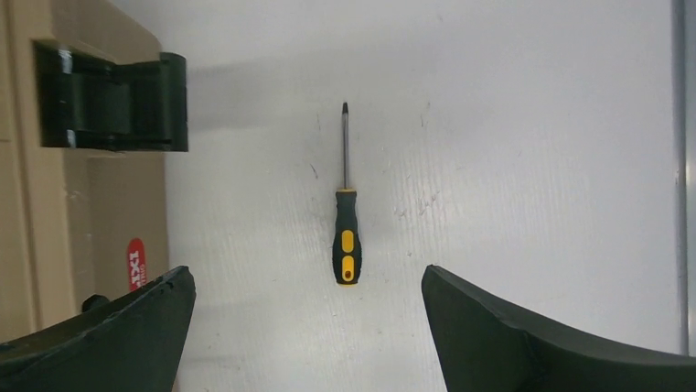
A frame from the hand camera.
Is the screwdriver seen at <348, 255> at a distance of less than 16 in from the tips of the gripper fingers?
yes

